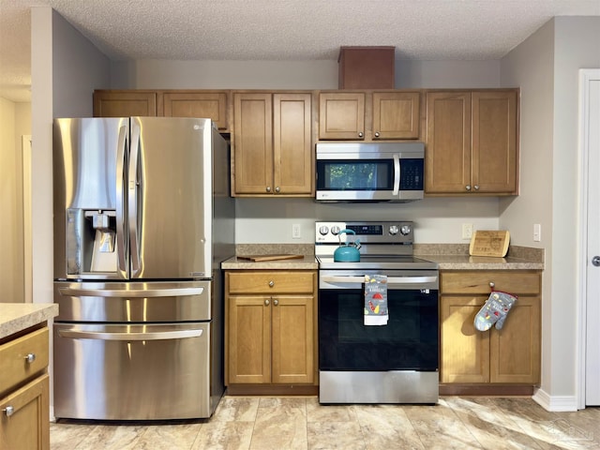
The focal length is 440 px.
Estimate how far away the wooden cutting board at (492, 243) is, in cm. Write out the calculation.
Edges: (469, 243), (509, 243)
True span ~ 29.8 cm
Span in the image = 509 - 469 = 40 px
Distance from the camera = focal length * true span / span in the image = 440 * 29.8 / 40 = 327.8 cm
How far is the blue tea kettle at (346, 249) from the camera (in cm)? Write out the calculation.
Edges: (346, 228), (346, 262)
True span ~ 22.6 cm
Span in the image = 262 - 228 = 34 px
Distance from the camera = focal length * true span / span in the image = 440 * 22.6 / 34 = 292.5 cm
